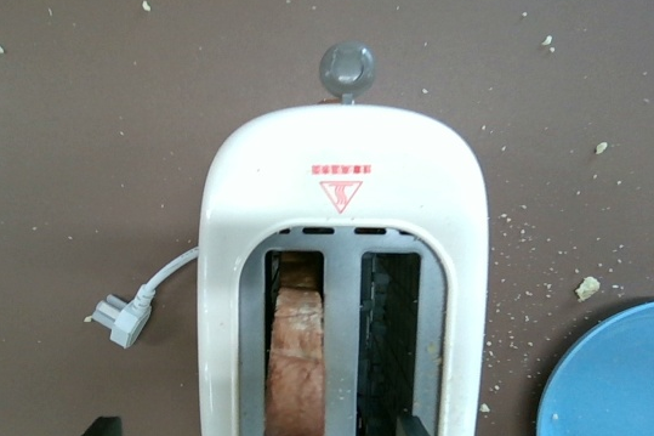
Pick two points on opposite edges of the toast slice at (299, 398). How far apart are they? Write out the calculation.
Physical size ≈ 1.8 cm
Endpoints: (266, 398), (324, 398)
Size in pixels = 324 − 266 = 58 px
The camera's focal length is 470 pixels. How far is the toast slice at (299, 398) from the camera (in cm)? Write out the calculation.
Depth = focal length × physical size / size in pixels = 470 × 1.8 / 58 = 14.6 cm
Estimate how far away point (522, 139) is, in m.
0.343
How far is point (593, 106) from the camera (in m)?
0.338
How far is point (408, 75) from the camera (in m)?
0.339
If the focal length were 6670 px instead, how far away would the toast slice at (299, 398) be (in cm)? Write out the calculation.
Depth = focal length × physical size / size in pixels = 6670 × 1.8 / 58 = 207.0 cm
